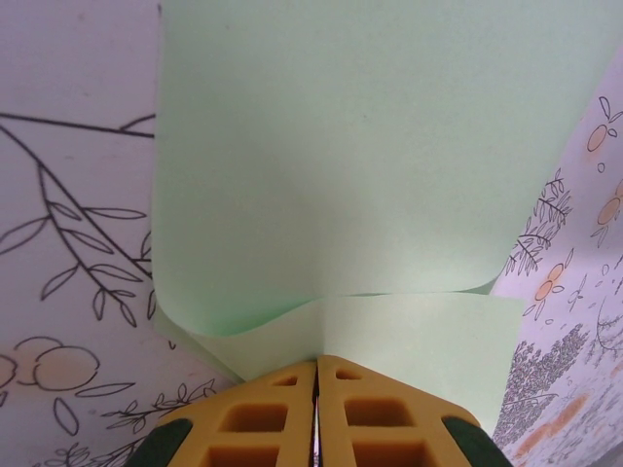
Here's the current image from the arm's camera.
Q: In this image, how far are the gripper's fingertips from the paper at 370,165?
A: The paper at 370,165 is 5.3 cm away.
